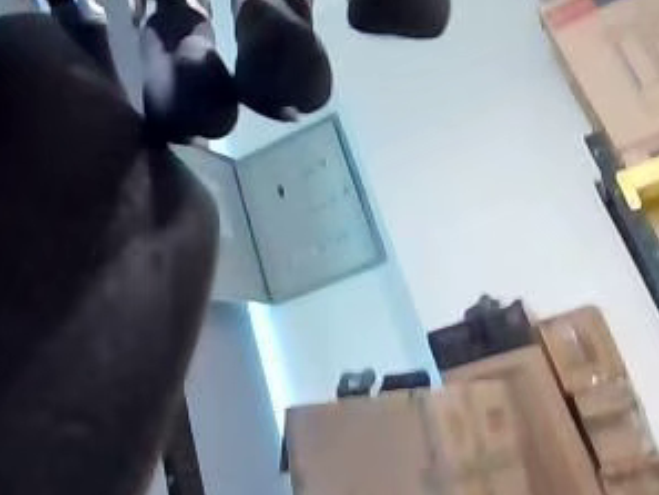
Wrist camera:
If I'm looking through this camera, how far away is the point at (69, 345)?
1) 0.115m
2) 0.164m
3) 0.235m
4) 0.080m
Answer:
4) 0.080m
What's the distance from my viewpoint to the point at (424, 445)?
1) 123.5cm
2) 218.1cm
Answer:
1) 123.5cm
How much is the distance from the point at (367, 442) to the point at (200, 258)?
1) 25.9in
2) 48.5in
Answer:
2) 48.5in
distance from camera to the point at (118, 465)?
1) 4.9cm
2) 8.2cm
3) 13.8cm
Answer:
2) 8.2cm
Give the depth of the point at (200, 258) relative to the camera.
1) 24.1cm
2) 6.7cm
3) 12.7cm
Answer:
3) 12.7cm
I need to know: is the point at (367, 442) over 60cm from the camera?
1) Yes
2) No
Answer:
1) Yes
